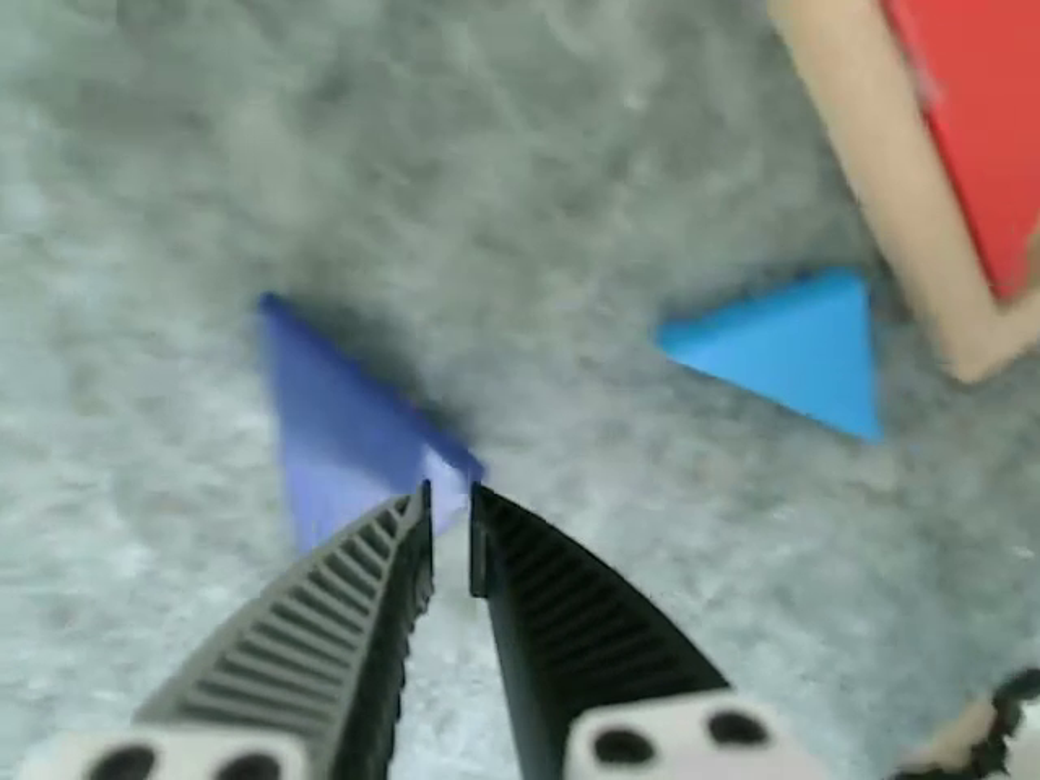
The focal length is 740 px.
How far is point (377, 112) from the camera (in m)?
0.120
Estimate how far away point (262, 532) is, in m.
0.157
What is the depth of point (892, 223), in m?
0.126
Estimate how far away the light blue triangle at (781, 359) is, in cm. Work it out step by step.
True span: about 3.5 cm
Opposite edges: (690, 368), (873, 352)
Span in pixels = sqrt((873 - 690)^2 + (368 - 352)^2) = 184 px
Depth = focal length * true span / span in pixels = 740 * 3.5 / 184 = 14.1 cm
